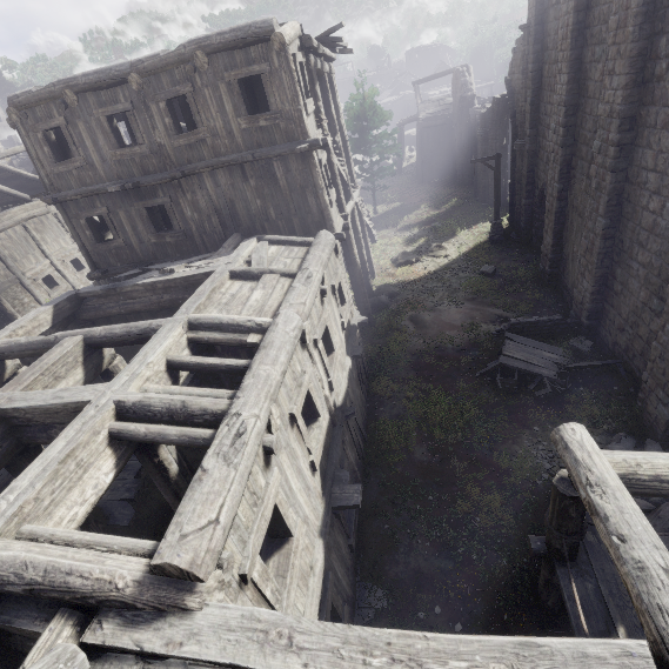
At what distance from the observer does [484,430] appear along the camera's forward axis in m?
10.8

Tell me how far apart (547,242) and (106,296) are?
17.0 m

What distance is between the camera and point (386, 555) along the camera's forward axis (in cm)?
848

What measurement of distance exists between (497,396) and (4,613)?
460 inches

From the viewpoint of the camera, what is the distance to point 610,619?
16.1 ft

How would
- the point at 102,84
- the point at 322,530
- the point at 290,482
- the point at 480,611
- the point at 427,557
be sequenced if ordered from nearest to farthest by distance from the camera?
the point at 290,482 < the point at 322,530 < the point at 480,611 < the point at 427,557 < the point at 102,84

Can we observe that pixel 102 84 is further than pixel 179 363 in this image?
Yes

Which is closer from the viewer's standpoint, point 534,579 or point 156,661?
point 156,661

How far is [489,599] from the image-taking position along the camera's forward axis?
739 centimetres

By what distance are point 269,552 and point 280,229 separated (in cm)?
992

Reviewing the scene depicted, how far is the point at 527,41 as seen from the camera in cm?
1662

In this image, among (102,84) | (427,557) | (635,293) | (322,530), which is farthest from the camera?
(102,84)

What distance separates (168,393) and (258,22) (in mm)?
9907

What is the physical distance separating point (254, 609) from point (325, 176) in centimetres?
1180

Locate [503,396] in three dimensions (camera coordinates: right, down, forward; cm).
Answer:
(542, 198, 1183)

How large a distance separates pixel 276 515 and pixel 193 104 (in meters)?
11.4

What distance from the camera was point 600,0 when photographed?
10.8 meters

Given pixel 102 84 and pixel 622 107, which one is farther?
pixel 102 84

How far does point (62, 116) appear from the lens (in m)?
11.8

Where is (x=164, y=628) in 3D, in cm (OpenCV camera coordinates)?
(-144, 249, 326)

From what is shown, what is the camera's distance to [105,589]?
11.3 feet

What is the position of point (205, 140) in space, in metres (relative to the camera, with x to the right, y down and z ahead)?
(-3.92, -5.93, 11.59)

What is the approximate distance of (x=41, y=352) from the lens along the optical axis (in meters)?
7.93
